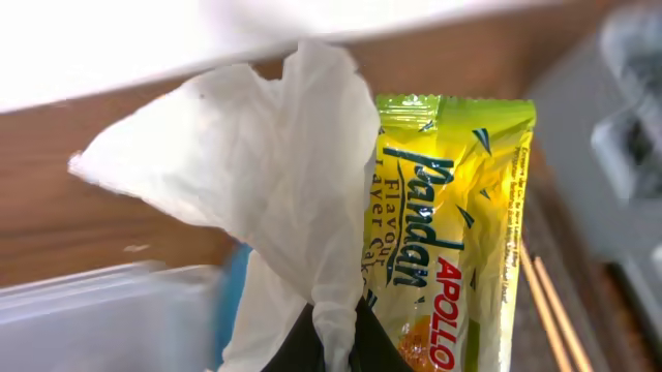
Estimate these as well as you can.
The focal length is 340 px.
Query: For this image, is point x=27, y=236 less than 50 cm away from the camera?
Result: Yes.
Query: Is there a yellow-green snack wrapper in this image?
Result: Yes.
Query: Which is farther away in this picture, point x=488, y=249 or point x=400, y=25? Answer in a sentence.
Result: That's point x=400, y=25.
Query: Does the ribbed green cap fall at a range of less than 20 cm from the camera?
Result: The camera can't see the ribbed green cap from here.
